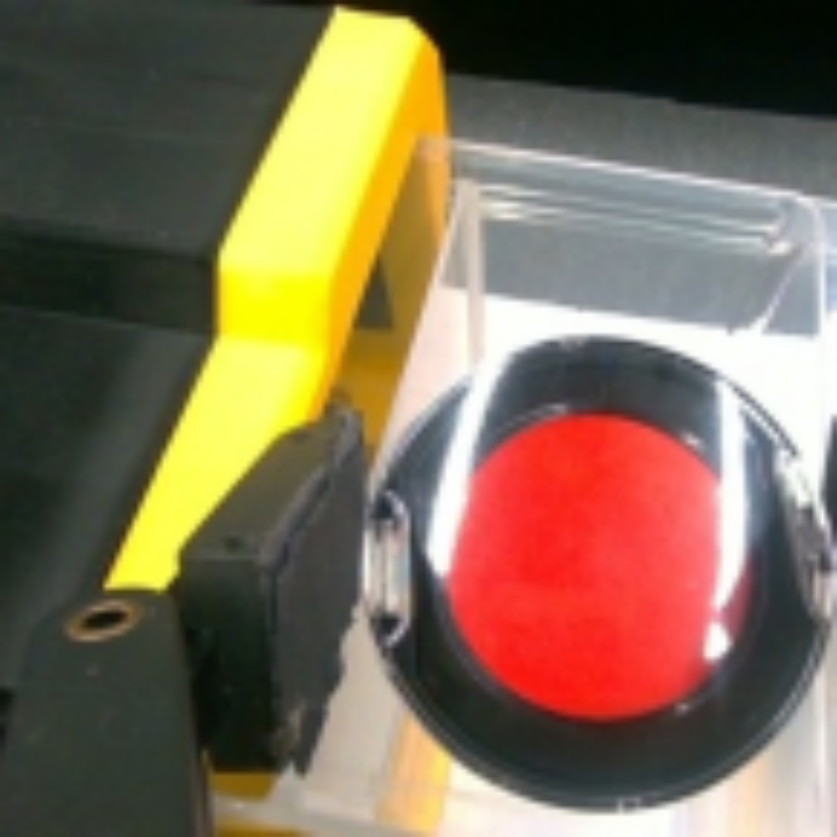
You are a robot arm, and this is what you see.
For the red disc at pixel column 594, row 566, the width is 0.030 m.
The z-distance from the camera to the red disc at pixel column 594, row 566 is 0.085 m.
